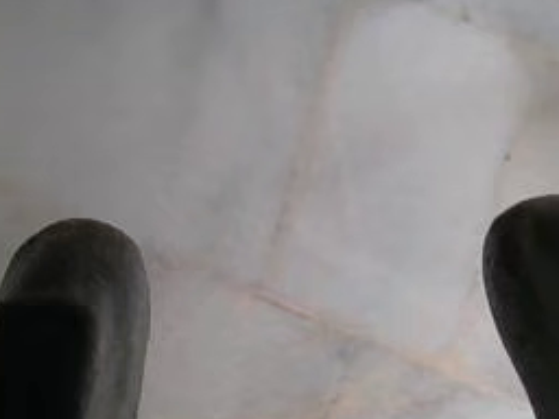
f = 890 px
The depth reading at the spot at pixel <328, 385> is 645 mm.
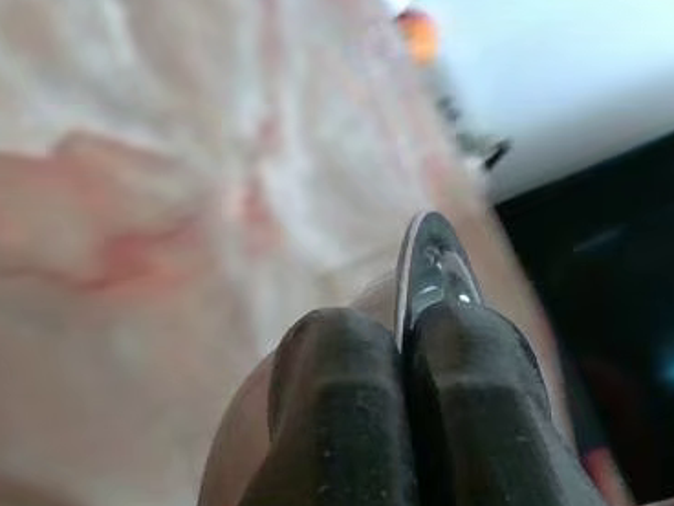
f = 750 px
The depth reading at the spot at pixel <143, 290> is 231 mm.
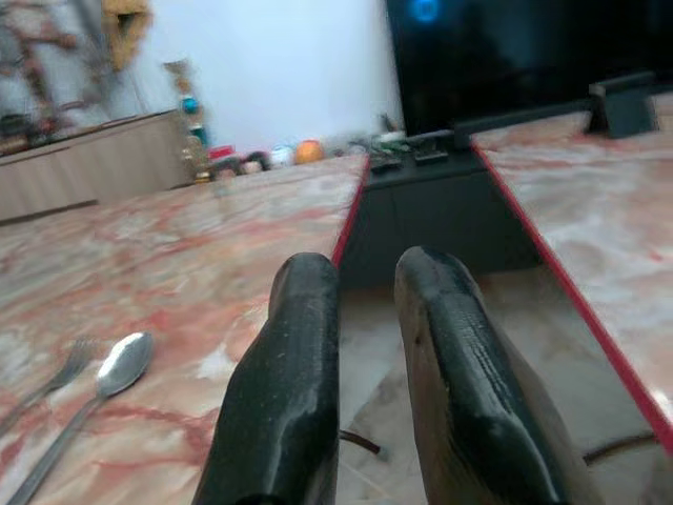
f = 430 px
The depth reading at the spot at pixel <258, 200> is 715 mm.
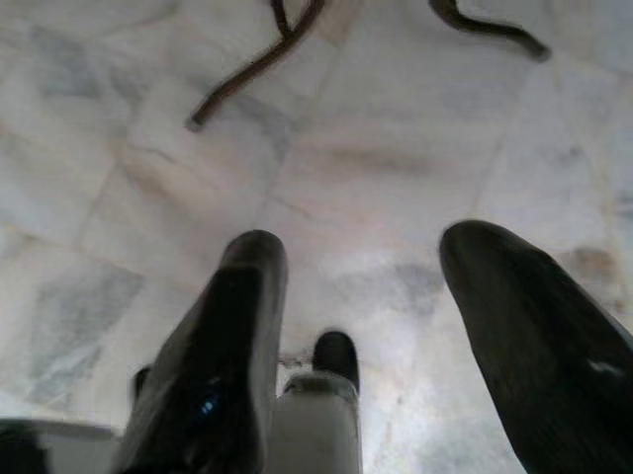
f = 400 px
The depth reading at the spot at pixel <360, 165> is 668 mm.
